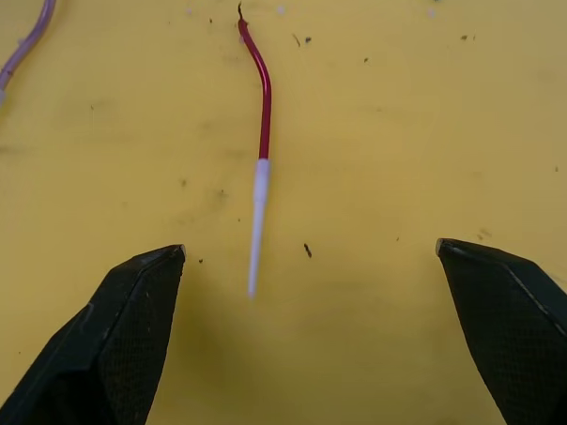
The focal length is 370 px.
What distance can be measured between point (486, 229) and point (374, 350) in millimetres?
61

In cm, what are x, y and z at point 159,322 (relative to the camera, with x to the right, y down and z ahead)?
(-2.8, 2.5, 8.1)

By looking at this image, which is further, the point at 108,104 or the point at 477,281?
the point at 108,104

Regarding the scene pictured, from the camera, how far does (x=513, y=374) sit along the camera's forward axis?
0.232 ft

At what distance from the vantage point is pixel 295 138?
0.13 m

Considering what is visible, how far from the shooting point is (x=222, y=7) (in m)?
0.15

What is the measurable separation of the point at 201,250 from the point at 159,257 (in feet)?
0.09

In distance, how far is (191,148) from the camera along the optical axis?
12.6cm

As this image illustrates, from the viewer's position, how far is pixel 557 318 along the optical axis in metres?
0.06

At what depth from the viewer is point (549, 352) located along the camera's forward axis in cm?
6.2

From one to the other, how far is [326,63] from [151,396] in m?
0.13

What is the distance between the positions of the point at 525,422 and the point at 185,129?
0.12 metres

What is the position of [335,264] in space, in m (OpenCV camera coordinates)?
(0.017, 0.017, 0.117)

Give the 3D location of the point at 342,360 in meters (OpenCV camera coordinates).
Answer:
(0.017, 0.043, 0.104)

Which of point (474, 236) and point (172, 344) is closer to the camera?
point (172, 344)

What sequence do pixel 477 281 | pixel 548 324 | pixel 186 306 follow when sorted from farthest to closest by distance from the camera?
pixel 186 306 → pixel 477 281 → pixel 548 324

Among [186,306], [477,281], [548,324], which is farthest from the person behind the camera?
[186,306]

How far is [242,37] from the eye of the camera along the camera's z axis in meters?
0.15

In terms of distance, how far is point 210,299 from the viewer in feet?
0.35

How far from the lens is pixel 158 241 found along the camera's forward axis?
4.44 inches

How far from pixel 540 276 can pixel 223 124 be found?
10.4cm

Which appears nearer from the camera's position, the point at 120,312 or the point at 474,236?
the point at 120,312

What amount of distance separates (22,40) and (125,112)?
1.98 inches
